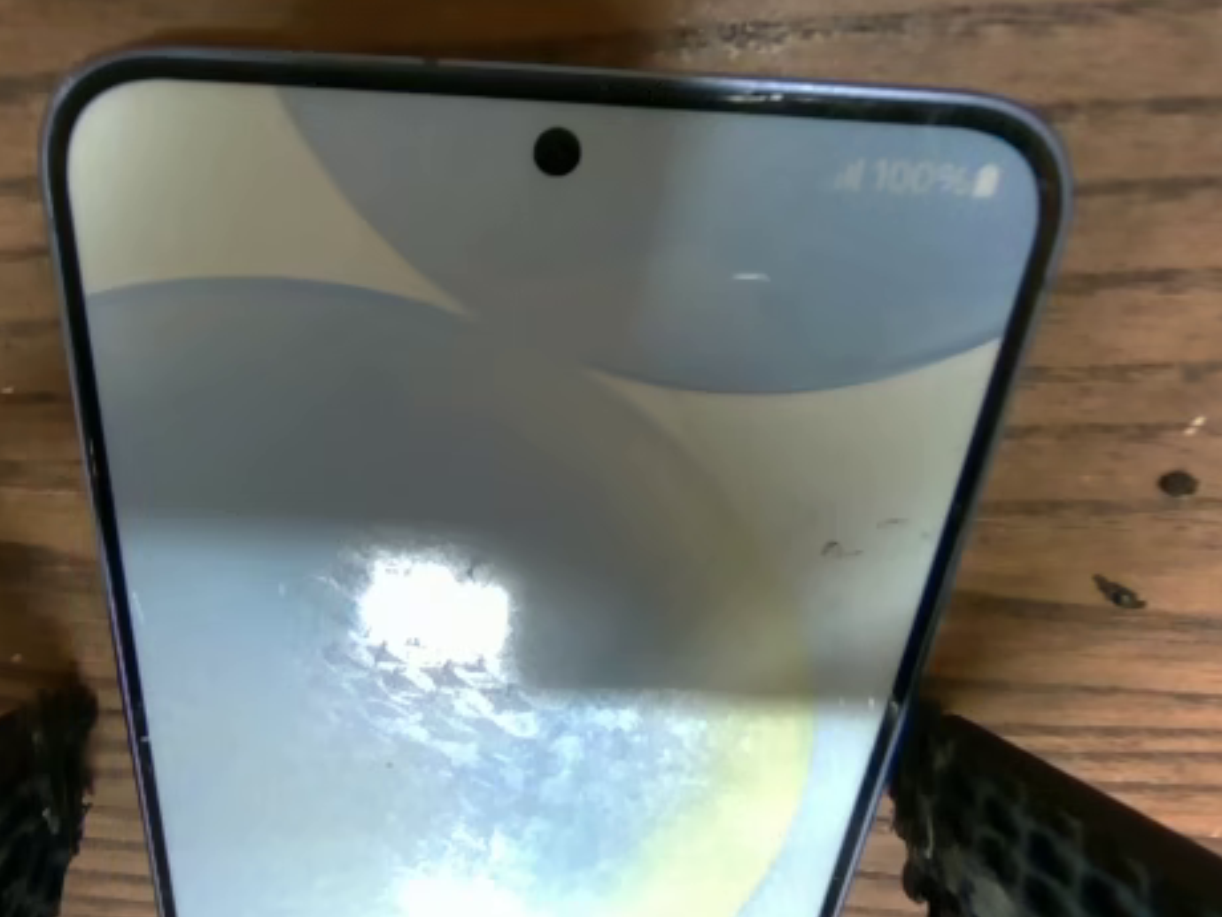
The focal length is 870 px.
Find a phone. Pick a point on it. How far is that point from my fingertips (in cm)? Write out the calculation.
Where the fingertips would meet: at (488, 751), depth ≈ 9.5 cm
Phone: at (551, 336), depth ≈ 6.8 cm
Forward = object depth − fingertip depth = 6.8 − 9.5 = -2.7 cm
Right of the fingertips ≈ 0.5 cm
Down from the fingertips ≈ -4.2 cm
Total distance = √(forward² + right² + down²) = √((-2.7)² + 0.5² + (-4.2)²) = 5.0 cm
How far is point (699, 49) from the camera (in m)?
0.066
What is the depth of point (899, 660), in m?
0.080
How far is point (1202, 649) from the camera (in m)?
0.090
